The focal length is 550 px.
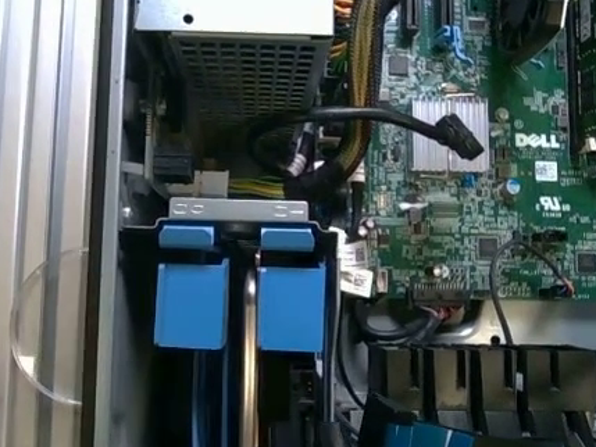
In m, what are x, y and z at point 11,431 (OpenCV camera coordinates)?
(-0.171, 0.124, 0.313)

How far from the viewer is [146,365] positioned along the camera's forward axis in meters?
0.196

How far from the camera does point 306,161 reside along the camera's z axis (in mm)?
325

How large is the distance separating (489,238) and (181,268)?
0.698ft

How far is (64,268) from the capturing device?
1.067 feet

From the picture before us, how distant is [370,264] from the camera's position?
0.316 meters

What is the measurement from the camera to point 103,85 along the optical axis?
162 millimetres

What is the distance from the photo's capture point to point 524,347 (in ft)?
0.810

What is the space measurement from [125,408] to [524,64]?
0.296m

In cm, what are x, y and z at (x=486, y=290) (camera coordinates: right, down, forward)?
(10.8, 3.9, 32.0)

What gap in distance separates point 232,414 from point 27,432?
202 millimetres

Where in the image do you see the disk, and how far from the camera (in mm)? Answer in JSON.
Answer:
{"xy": [292, 303], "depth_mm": 173}

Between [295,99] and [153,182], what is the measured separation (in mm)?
74

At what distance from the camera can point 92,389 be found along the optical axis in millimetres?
152

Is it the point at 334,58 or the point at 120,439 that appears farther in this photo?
the point at 334,58

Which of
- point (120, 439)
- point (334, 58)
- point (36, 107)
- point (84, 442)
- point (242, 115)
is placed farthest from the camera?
point (36, 107)

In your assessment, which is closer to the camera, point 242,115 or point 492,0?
point 242,115

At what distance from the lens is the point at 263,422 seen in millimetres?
175
